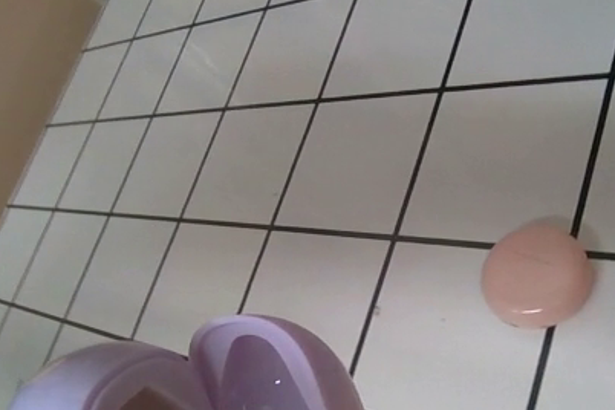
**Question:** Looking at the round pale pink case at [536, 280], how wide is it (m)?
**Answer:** 0.048 m

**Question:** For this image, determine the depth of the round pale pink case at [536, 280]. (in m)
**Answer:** 0.271 m

